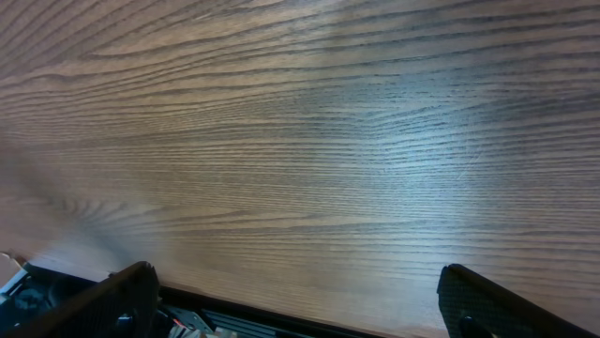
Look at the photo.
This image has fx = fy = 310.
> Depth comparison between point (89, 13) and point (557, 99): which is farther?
point (89, 13)
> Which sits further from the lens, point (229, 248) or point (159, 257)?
point (159, 257)
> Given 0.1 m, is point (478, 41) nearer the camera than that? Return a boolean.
false
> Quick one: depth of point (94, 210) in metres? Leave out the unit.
0.42
